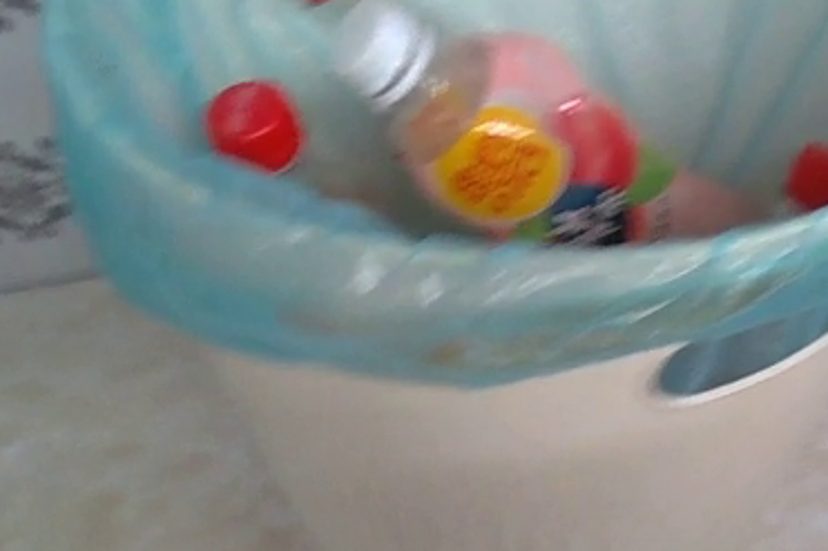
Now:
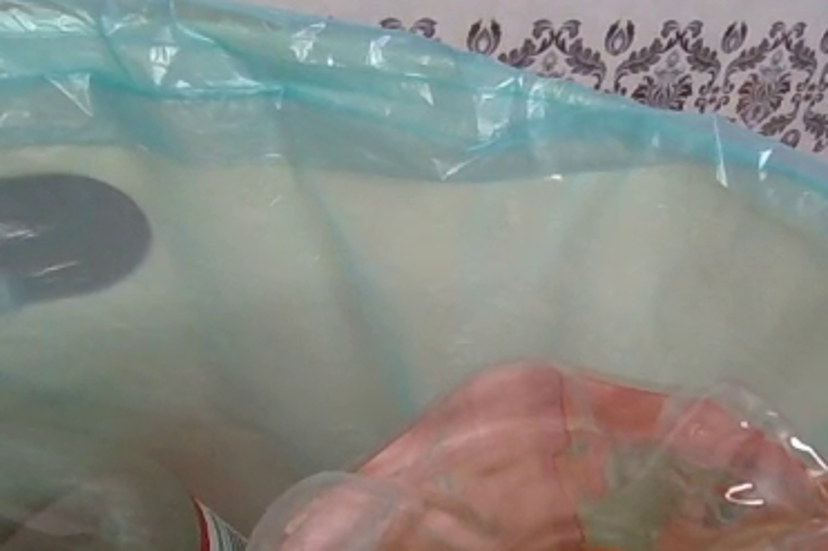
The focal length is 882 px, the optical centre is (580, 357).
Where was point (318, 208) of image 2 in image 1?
out of view
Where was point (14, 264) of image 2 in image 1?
out of view
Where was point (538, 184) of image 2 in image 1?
out of view
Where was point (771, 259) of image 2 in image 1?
out of view
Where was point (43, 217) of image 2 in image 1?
out of view
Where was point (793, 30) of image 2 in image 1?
out of view
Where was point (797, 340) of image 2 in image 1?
out of view
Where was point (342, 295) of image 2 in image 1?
out of view
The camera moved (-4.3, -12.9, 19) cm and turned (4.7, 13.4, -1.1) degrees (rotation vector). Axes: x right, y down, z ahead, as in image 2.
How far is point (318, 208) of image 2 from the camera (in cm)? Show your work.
Match in image 1: out of view, so can't triangulate
Depth by eye ≈ 16.4 cm
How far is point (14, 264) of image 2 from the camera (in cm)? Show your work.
Match in image 1: out of view, so can't triangulate
Depth by eye ≈ 15.3 cm
